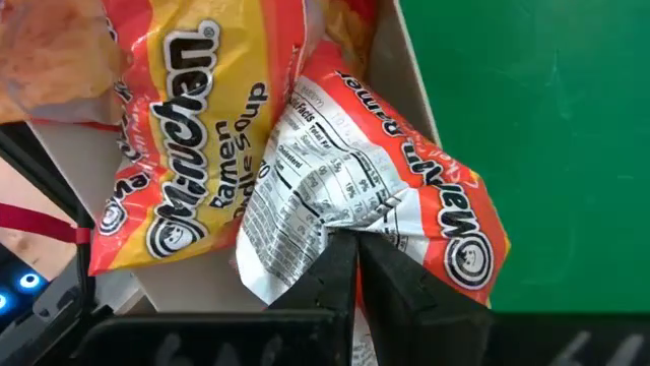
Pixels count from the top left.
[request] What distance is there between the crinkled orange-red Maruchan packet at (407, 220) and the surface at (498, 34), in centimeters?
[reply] They're about 11.5 centimeters apart.
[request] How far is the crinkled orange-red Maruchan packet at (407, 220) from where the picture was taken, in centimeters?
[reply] Roughly 9.2 centimeters from the viewpoint.
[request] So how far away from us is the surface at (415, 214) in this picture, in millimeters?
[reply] Looks like 92 millimeters.
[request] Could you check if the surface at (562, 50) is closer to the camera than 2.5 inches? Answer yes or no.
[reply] No.
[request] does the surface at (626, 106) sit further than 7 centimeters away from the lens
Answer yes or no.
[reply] Yes.
